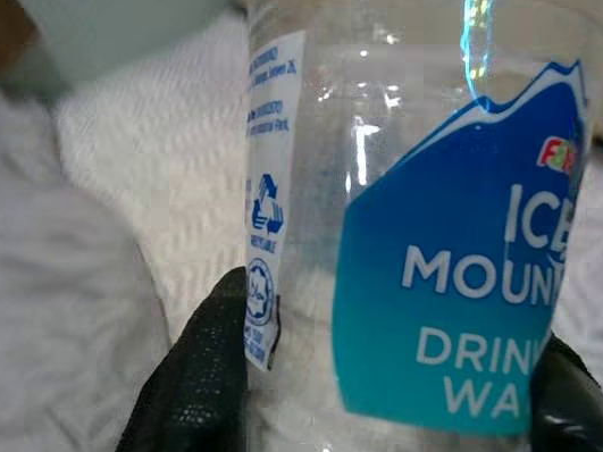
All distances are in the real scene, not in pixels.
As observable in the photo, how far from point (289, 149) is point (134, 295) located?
1.306 feet

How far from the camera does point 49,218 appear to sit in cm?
52.8

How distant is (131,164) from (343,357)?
0.634m

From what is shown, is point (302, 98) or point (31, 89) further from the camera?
point (31, 89)

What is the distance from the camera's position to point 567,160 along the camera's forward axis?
0.196ft

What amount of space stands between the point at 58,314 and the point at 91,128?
0.415 meters

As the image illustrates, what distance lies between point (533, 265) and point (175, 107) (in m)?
0.739

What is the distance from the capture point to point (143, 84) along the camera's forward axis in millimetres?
820

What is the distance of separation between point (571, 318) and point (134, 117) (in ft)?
2.159

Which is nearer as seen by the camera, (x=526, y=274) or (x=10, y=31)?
(x=526, y=274)

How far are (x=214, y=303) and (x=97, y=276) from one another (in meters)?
0.415

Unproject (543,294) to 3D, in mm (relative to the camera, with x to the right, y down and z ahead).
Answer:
(32, 9, 60)

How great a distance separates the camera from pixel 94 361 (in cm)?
36.4

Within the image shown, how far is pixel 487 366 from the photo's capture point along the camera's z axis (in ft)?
0.192

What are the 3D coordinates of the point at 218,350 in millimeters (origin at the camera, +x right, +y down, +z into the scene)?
(-12, 18, 68)

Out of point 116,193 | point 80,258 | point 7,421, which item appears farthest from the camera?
point 116,193

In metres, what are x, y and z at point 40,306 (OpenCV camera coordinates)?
(-0.237, 0.073, 0.426)

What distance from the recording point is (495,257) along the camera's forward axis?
57 mm

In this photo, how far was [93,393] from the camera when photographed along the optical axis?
332 millimetres

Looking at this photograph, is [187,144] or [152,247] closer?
[152,247]

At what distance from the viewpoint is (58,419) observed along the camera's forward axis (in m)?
0.332

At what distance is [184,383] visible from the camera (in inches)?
2.46

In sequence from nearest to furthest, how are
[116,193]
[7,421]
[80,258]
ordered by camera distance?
[7,421] < [80,258] < [116,193]
